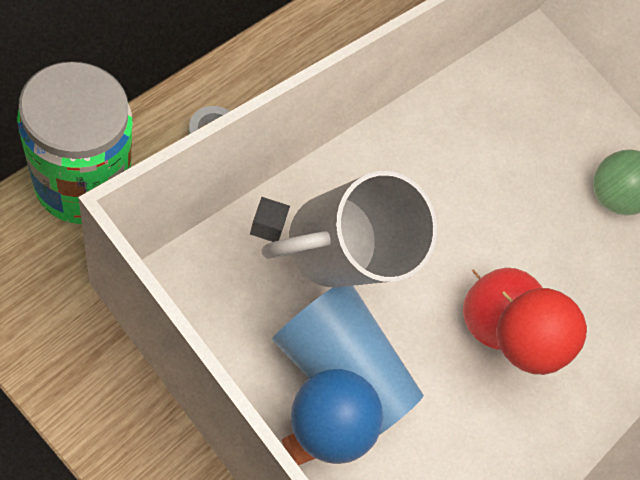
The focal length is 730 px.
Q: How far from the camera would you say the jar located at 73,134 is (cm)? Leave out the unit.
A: 50.6
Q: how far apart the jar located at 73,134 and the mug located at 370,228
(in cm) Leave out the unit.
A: 23.2
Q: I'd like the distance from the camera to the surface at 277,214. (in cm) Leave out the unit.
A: 50.9
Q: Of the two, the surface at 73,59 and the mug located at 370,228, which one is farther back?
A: surface at 73,59
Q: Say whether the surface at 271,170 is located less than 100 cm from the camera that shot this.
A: Yes.
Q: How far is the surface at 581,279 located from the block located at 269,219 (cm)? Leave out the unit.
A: 36.7
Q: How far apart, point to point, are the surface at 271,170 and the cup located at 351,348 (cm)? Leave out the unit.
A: 19.0
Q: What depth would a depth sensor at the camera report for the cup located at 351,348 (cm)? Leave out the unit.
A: 55.4
